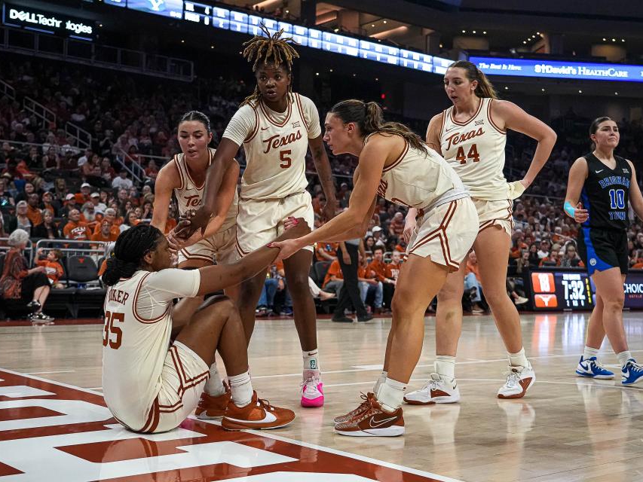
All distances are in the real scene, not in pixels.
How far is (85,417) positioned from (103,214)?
9.82m

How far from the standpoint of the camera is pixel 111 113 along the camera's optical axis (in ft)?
69.6

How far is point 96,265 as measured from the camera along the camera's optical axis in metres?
11.6

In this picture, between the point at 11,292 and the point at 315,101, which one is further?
the point at 315,101

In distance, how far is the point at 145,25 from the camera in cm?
2228

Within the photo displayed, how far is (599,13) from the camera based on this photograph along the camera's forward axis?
3279 centimetres

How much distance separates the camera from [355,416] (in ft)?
11.5

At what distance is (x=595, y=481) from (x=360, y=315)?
9.11 meters

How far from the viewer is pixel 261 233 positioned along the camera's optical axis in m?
4.30

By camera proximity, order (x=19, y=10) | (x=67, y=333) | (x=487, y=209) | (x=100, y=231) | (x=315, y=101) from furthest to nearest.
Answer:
(x=315, y=101) → (x=19, y=10) → (x=100, y=231) → (x=67, y=333) → (x=487, y=209)

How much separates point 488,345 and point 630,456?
5.14 metres

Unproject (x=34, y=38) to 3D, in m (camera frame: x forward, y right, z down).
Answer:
(20.33, -7.85, -5.53)

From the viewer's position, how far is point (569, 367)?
20.5 feet

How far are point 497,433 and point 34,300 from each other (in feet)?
28.2

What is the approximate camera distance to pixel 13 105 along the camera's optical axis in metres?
19.0

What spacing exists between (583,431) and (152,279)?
2.13 meters

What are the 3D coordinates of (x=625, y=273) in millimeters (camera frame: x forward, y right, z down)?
(5571, 2267, 245)

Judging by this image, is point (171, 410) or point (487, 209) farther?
point (487, 209)

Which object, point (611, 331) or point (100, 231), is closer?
point (611, 331)

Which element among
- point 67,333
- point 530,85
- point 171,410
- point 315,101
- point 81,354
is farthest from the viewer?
point 530,85

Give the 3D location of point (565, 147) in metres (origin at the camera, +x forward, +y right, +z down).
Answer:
(33.70, 11.03, -4.20)

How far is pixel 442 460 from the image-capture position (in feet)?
9.79

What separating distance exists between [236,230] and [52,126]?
15.8 m
